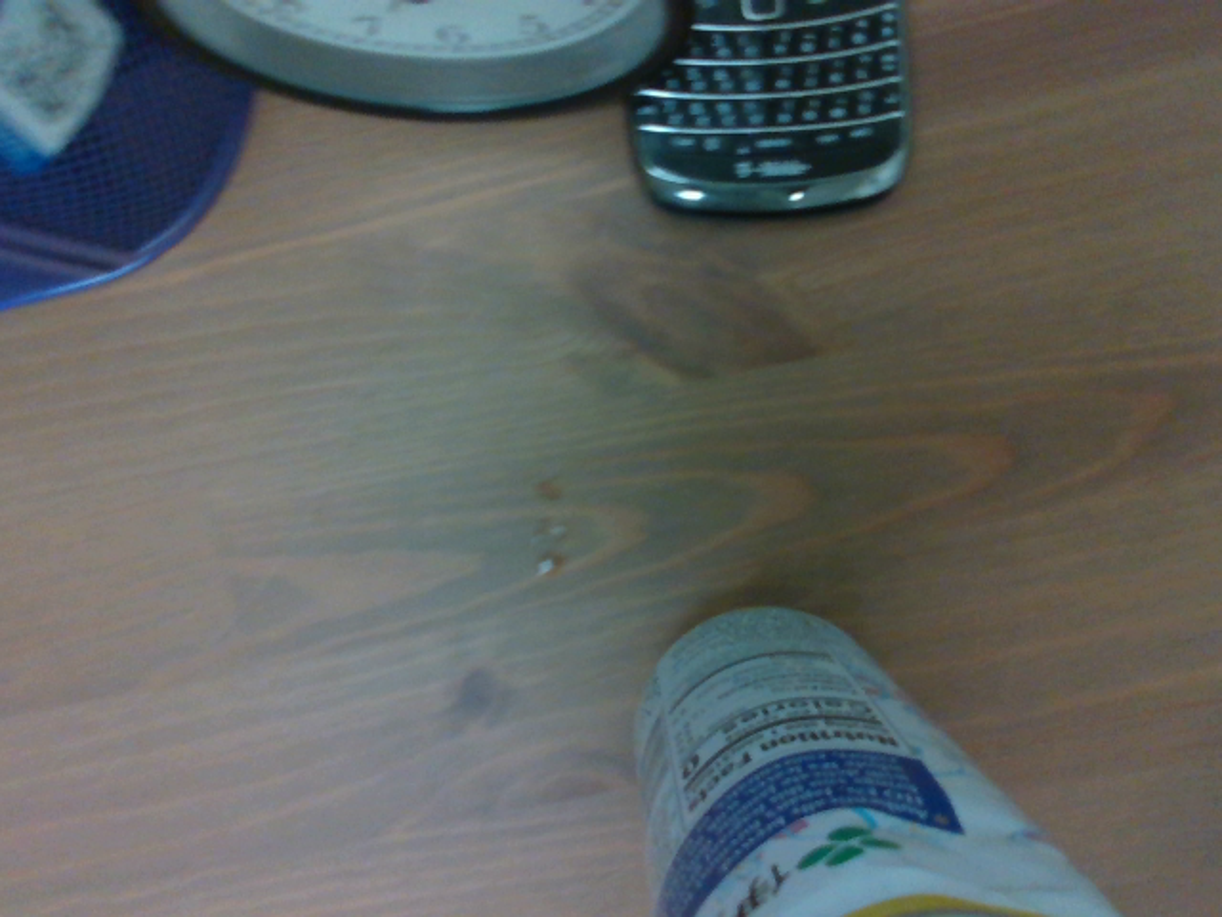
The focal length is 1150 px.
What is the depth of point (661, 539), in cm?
26.4
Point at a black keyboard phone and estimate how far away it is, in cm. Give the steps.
Position in the image: (778, 113)
Edge pixels: (631, 106), (907, 106)
Size in the image = 907 - 631 = 276 px
Actual size ~ 5.8 cm
Distance from the camera = focal length * actual size / size in the image = 1150 * 5.8 / 276 = 24.2 cm
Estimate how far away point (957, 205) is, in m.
0.257
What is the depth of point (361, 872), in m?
0.271
